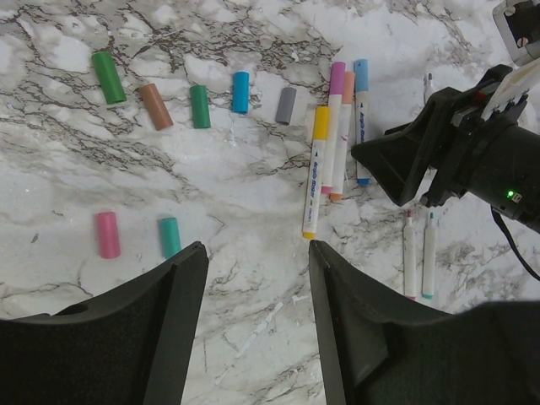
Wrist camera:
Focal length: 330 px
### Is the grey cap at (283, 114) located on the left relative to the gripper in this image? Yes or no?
No

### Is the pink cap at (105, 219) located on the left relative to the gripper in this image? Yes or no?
Yes

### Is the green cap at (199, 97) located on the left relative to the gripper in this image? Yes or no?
Yes

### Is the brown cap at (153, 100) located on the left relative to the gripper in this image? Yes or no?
Yes

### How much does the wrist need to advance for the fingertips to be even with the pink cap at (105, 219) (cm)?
5.4 cm

